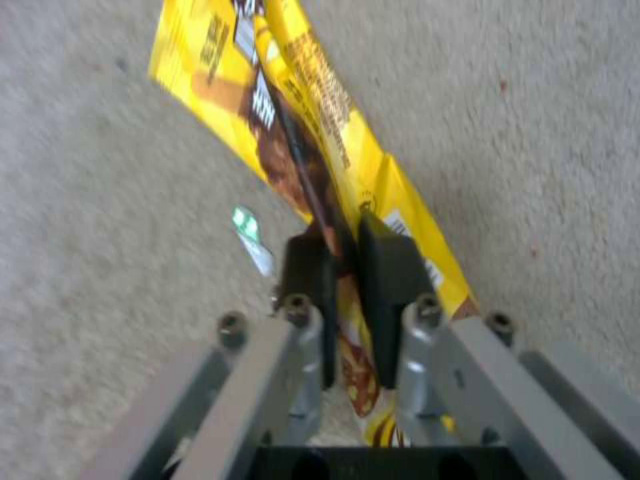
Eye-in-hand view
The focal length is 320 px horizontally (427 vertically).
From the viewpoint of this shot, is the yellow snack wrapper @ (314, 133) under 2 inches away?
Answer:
Nope.
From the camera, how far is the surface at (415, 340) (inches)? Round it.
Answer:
3
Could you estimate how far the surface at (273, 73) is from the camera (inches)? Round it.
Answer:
4
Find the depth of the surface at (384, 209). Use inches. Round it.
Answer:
5
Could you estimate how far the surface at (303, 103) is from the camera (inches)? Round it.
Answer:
5
